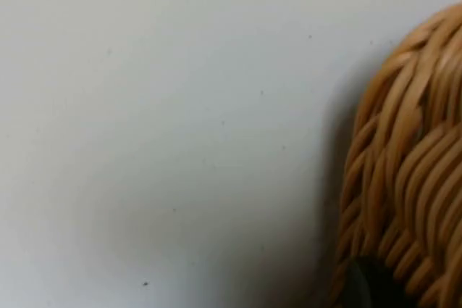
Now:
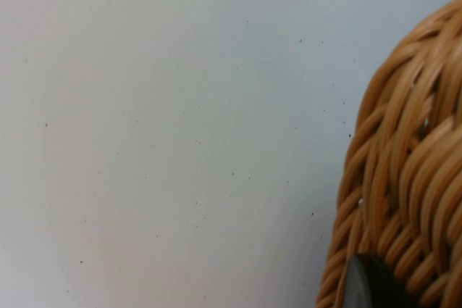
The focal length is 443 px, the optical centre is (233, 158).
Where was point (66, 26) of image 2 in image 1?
out of view
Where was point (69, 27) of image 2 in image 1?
out of view
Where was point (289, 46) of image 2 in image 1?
out of view
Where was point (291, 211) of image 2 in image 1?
hidden
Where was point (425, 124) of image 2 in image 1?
moved
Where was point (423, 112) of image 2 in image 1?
moved
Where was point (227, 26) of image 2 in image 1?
out of view
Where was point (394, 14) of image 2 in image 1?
out of view
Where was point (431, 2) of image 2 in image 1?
out of view
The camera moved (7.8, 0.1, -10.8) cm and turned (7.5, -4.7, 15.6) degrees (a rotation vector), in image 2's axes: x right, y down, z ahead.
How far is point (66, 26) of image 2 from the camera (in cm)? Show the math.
Match in image 1: out of view, so can't triangulate
Depth by eye ~ 22.1 cm
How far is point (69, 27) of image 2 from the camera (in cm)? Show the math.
Match in image 1: out of view, so can't triangulate
Depth by eye ~ 22.2 cm
